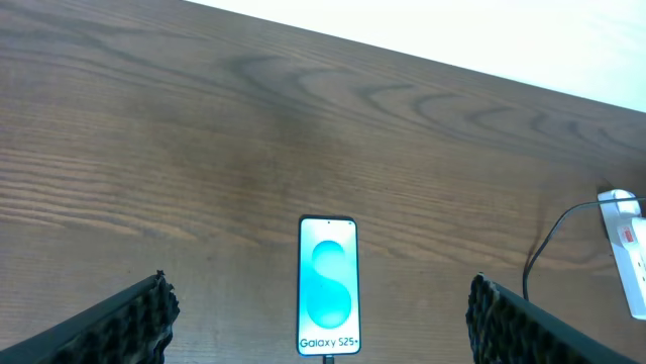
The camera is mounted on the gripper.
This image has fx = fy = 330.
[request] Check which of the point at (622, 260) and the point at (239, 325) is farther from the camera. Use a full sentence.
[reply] Of the point at (622, 260) and the point at (239, 325), the more distant from the viewpoint is the point at (622, 260).
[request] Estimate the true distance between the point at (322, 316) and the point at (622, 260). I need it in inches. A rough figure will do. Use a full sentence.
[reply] In the real scene, the point at (322, 316) and the point at (622, 260) are separated by 20 inches, point to point.
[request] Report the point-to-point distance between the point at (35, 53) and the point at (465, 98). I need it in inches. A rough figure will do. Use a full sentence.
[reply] The actual distance between the point at (35, 53) and the point at (465, 98) is close to 25 inches.
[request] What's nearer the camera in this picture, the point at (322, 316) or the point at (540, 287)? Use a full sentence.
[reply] The nearer to the camera, of the point at (322, 316) and the point at (540, 287), is the point at (322, 316).
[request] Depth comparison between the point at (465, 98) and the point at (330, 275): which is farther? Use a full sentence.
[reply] As for the point at (465, 98) and the point at (330, 275), the farther away is the point at (465, 98).
